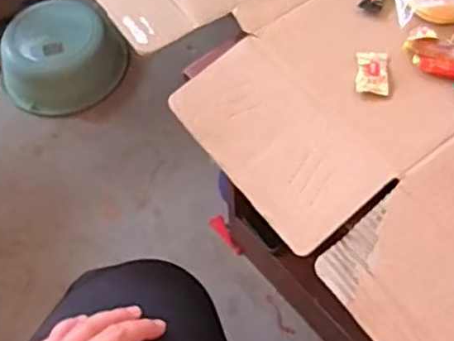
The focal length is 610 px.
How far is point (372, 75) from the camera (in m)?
0.625
